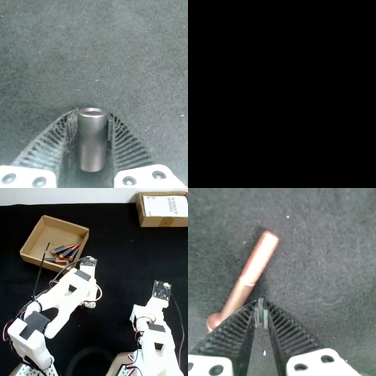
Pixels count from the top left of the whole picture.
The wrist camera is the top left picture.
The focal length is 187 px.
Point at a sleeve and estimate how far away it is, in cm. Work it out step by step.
Position in the image: (91, 142)
Opposite edges: (93, 108), (93, 171)
Span in the image = 171 - 108 = 63 px
Real span: about 3.7 cm
Distance = focal length * real span / span in the image = 187 * 3.7 / 63 = 11.0 cm
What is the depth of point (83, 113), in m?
0.11
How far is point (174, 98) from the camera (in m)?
0.13
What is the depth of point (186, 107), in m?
0.13
